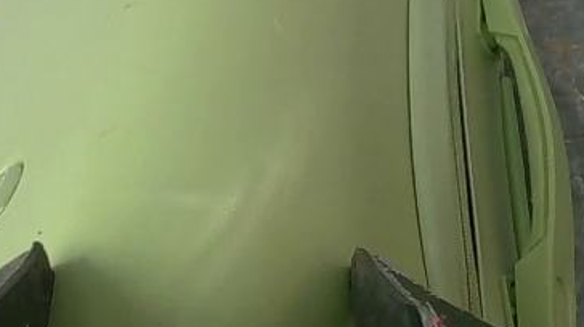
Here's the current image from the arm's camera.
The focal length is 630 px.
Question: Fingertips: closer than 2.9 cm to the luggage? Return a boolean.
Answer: false

